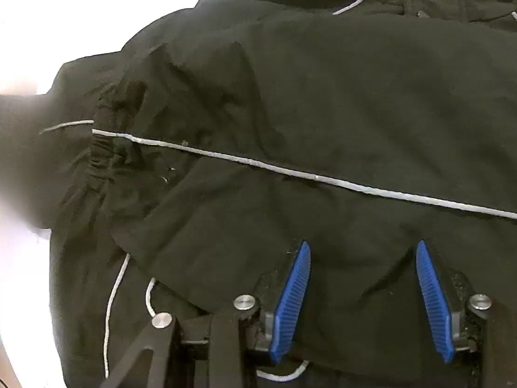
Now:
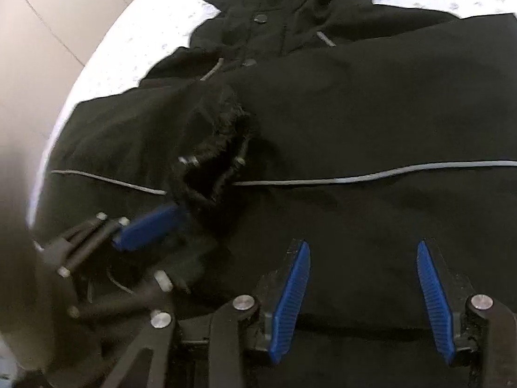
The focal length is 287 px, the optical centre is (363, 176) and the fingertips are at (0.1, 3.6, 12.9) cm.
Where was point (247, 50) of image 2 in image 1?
out of view
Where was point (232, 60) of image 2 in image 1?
[385, 2]
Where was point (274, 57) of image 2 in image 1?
[457, 21]
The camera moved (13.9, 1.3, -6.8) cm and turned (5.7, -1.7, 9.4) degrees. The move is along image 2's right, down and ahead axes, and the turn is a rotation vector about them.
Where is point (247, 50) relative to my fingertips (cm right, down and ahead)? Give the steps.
Same point in image 1: out of view, so can't triangulate
Estimated depth ~ 25.6 cm
Right of the camera ~ -11.9 cm
Down from the camera ~ -12.9 cm
Offset = (right, down, depth) - fingertips = (-11.9, -12.9, 25.6) - (0.1, 3.6, 12.9) = (-12.0, -16.5, 12.7) cm
If I closed now, would that point be between the fingertips? no
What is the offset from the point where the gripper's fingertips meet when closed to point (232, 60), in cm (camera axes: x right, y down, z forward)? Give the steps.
Same point in image 1: (385, 2)
Lens distortion: too large to triangulate
Estimated depth ~ 25.8 cm
Right of the camera ~ -13.6 cm
Down from the camera ~ -12.0 cm
Offset = (right, down, depth) - fingertips = (-13.6, -12.0, 25.8) - (0.1, 3.6, 12.9) = (-13.7, -15.6, 12.9) cm
If I closed now, would that point be between the fingertips? no
